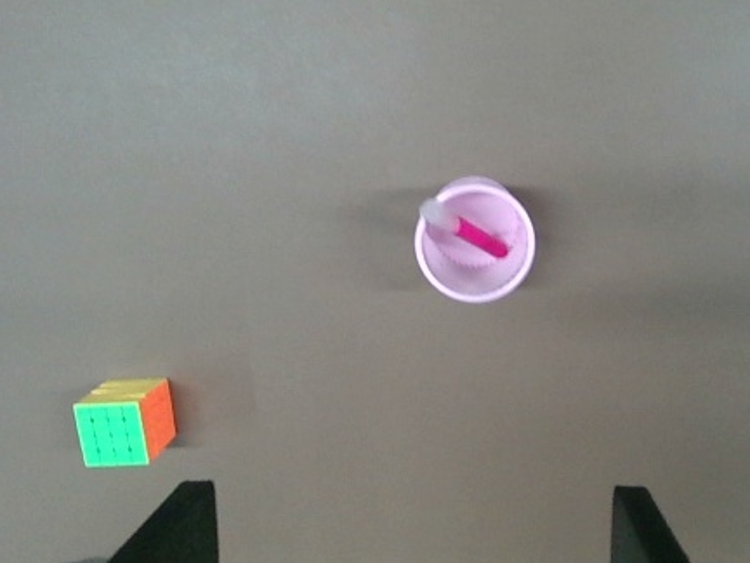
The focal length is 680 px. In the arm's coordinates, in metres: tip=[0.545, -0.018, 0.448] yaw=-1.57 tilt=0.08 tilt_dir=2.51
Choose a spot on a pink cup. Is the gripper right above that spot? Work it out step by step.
Pink cup: at (460, 271)
Spot straight below the gripper: (466, 272)
Error right in the image ≈ -0.005 m
Error up in the image ≈ 0.000 m
Image right, in the arm's axes = (cos(yaw), sin(yaw)) = (cos(-1.57), sin(-1.57)) = (0.001, -1.000)
Image up, in the arm's axes = (-sin(yaw), cos(yaw)) = (1.000, 0.001)
Move = error right * image right + error up * image up = -0.005 * (0.001, -1.000) + 0.000 * (1.000, 0.001) = (0.000, 0.005) m
Goal = tip + move = (0.545, -0.018) + (0.000, 0.005) = (0.545, -0.013) m
Length of the move = sqrt(0.000^2 + 0.005^2) = 0.005 m
Lined up (within 0.02 m)? 0.005 < 0.02, so yes
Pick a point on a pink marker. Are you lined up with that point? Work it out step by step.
Pink marker: at (434, 211)
Spot straight below the gripper: (466, 272)
Error right in the image ≈ -0.020 m
Error up in the image ≈ 0.057 m
Image right, in the arm's axes = (cos(yaw), sin(yaw)) = (cos(-1.57), sin(-1.57)) = (0.001, -1.000)
Image up, in the arm's axes = (-sin(yaw), cos(yaw)) = (1.000, 0.001)
Move = error right * image right + error up * image up = -0.020 * (0.001, -1.000) + 0.057 * (1.000, 0.001) = (0.057, 0.020) m
Goal = tip + move = (0.545, -0.018) + (0.057, 0.020) = (0.602, 0.002) m
Length of the move = sqrt(0.057^2 + 0.020^2) = 0.060 m
Lined up (within 0.02 m)? 0.060 >= 0.02, so no
